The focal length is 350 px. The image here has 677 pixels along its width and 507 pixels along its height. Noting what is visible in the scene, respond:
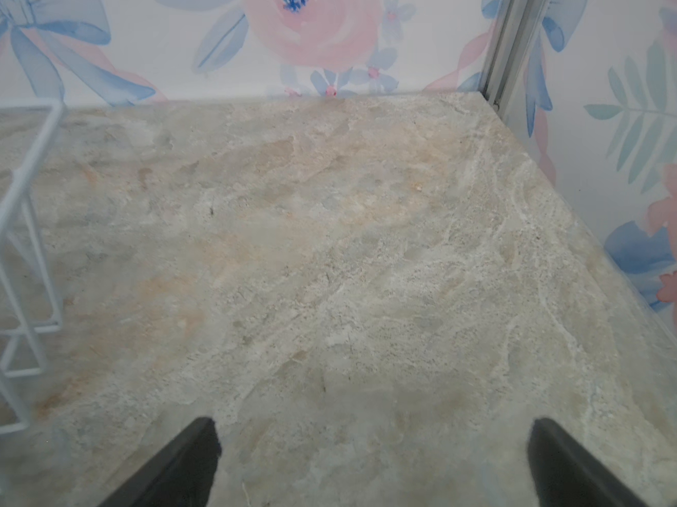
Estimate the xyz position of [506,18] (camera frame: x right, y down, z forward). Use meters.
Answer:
(0.198, -0.260, 0.378)

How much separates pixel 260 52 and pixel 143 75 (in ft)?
0.42

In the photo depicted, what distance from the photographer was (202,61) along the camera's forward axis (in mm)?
392

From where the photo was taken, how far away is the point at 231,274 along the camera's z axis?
0.829ft

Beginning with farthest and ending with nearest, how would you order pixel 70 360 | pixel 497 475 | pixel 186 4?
1. pixel 186 4
2. pixel 70 360
3. pixel 497 475

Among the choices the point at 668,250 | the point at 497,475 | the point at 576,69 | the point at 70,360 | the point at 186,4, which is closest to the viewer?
the point at 497,475

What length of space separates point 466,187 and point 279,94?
0.846 feet

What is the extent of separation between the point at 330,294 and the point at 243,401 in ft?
0.26

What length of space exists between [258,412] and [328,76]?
0.36 metres

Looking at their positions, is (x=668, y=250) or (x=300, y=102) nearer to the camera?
(x=668, y=250)

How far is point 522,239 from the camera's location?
26.9 centimetres

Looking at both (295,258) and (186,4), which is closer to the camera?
(295,258)

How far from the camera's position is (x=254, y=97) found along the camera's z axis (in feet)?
1.40

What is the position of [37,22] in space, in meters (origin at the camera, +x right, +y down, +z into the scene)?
(-0.282, -0.207, 0.350)

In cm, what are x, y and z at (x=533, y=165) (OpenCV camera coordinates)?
(19.5, -8.3, 32.5)

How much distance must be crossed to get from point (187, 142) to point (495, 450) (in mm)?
343

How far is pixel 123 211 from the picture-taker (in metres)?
0.29

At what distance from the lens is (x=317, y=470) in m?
0.18

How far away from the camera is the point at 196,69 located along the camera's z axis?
1.301 feet

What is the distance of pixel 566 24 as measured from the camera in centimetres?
33.0

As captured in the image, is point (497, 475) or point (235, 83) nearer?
point (497, 475)

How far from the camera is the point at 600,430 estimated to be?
18.5 cm

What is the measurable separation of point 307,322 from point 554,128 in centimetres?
34.5
